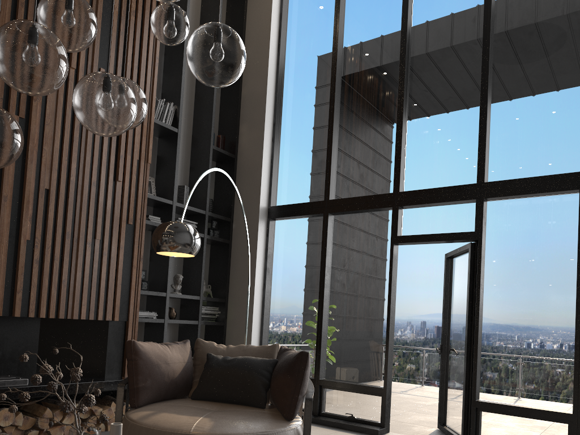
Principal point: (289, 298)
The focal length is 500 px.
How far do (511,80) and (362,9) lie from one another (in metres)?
2.06

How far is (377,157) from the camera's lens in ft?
18.0

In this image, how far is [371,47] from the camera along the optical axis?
563 centimetres

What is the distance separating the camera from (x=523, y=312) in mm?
4507

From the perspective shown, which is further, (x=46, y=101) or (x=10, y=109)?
(x=46, y=101)

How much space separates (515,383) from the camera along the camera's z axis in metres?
4.50

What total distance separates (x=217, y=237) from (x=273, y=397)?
3.00m

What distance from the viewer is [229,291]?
6.27 m

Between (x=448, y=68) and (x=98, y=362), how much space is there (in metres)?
4.56

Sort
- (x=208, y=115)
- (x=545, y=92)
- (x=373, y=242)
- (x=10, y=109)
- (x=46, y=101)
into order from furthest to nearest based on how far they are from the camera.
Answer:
(x=208, y=115)
(x=373, y=242)
(x=545, y=92)
(x=46, y=101)
(x=10, y=109)

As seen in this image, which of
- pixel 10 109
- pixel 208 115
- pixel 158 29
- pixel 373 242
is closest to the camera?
pixel 158 29

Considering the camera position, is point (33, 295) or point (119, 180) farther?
point (119, 180)

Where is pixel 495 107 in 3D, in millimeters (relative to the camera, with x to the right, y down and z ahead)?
(1982, -1837, 4786)

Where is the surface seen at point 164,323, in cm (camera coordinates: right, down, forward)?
(-138, 27, 545)

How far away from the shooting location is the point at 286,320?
238 inches

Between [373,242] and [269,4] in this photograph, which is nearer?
[373,242]

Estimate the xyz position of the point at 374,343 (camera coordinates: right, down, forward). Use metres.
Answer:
(0.91, 0.49, 5.35)

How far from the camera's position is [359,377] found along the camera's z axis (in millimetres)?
5418

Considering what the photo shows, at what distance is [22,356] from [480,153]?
14.1ft

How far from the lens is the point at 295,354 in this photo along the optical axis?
145 inches

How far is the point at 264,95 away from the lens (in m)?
6.17

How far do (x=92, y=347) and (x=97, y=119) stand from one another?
3266mm

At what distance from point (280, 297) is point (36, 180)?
2983 millimetres
